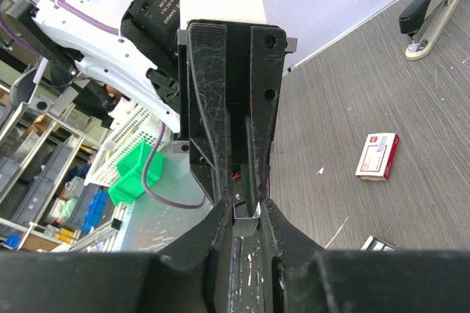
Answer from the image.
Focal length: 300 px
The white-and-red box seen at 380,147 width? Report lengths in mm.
Around 40 millimeters.
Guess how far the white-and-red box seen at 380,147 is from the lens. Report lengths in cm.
Around 39.5 centimeters.
